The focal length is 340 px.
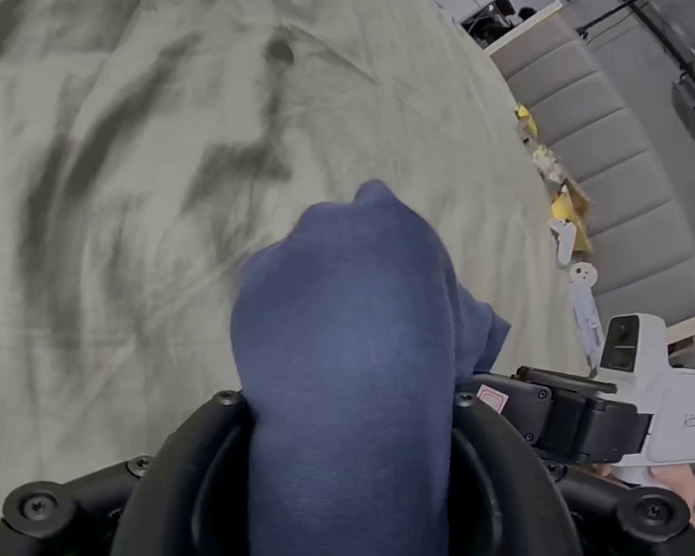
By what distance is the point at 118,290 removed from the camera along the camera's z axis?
0.10m

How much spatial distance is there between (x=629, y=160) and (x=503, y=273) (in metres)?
0.79

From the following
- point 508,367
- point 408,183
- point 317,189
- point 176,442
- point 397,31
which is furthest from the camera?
point 397,31

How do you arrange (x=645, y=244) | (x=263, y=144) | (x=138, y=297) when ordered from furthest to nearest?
1. (x=645, y=244)
2. (x=263, y=144)
3. (x=138, y=297)

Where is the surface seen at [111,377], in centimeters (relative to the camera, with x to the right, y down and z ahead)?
(-7.4, 3.4, 8.8)

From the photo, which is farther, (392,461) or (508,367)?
(508,367)

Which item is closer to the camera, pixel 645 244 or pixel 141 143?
pixel 141 143

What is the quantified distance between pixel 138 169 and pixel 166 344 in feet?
0.22

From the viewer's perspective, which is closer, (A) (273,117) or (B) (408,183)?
(A) (273,117)

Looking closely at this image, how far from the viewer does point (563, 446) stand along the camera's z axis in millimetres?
145

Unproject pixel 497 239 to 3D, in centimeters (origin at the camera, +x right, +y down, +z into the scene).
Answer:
(17.0, -4.0, 35.9)

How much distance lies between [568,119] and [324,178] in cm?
104.9

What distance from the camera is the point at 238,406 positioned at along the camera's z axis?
0.10 metres

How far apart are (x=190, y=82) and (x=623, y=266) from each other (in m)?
1.02

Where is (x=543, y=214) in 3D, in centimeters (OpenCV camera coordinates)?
(40.8, -12.1, 61.8)

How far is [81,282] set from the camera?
88 millimetres

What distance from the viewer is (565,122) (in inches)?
33.05

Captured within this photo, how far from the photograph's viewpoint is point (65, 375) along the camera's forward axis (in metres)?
0.08

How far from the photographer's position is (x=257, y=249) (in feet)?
0.46

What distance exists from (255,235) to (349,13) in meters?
0.30

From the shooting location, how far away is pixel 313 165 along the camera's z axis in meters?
0.18

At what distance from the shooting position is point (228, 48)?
153 millimetres

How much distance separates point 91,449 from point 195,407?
1.56 inches
